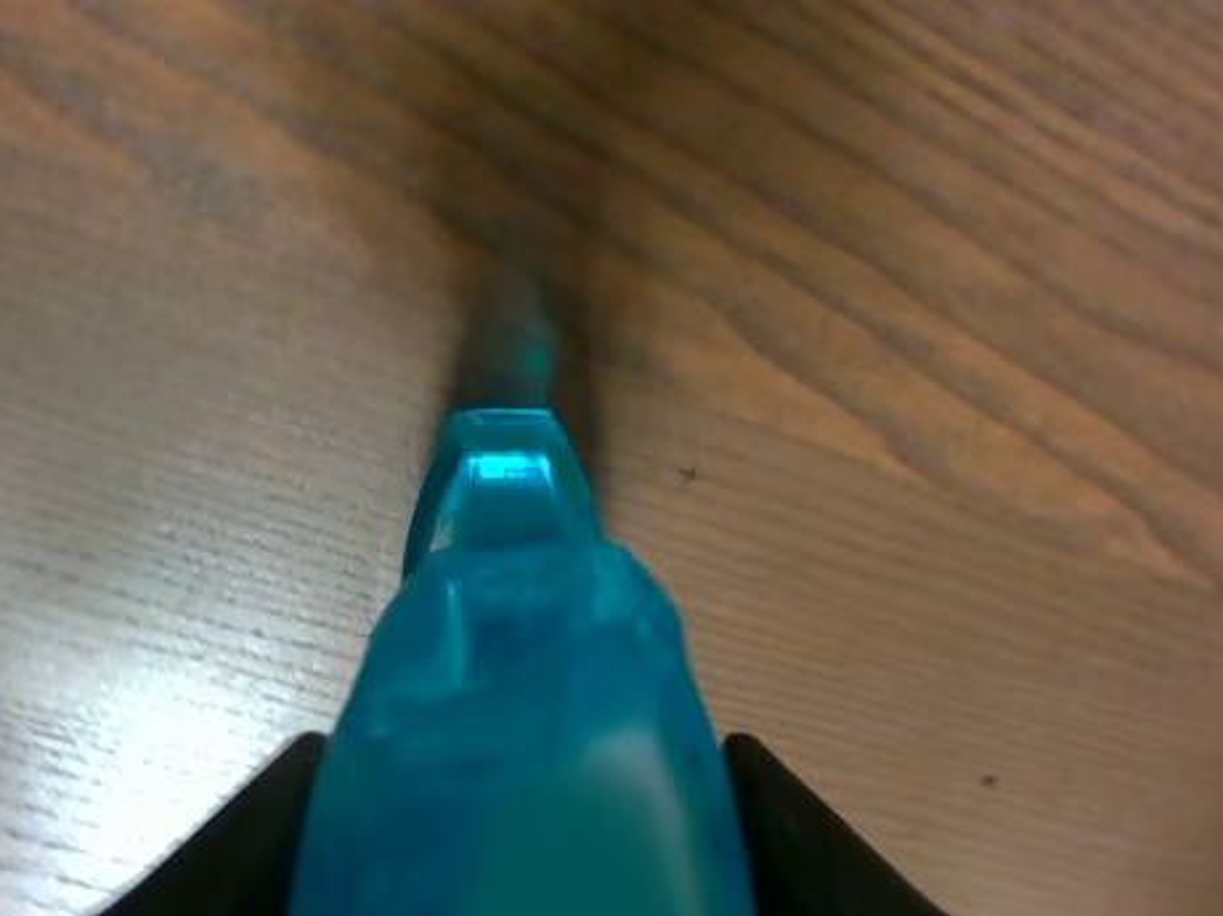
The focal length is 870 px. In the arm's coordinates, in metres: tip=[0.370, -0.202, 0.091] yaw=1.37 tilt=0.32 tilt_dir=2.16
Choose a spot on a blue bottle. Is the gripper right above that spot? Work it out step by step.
Blue bottle: pixel (523, 824)
Spot straight below the gripper: (404, 532)
Offset right in the image ≈ -0.003 m
Offset up in the image ≈ 0.011 m (measured in the arm's xy plane; from this camera angle, the point appears below the landing spot)
Image right, in the arm's axes = (cos(yaw), sin(yaw)) = (cos(1.37), sin(1.37)) = (0.199, 0.980)
Image up, in the arm's axes = (-sin(yaw), cos(yaw)) = (-0.980, 0.199)
Move = offset right × image right + offset up × image up = -0.003 × (0.199, 0.980) + 0.011 × (-0.980, 0.199) = (-0.011, -0.001) m
Goal = tip + move = (0.370, -0.202) + (-0.011, -0.001) = (0.359, -0.203) m
Length of the move = √((-0.011)² + (-0.001)²) = 0.011 m
Lined up (within 0.02 m)? 0.011 < 0.02, so yes
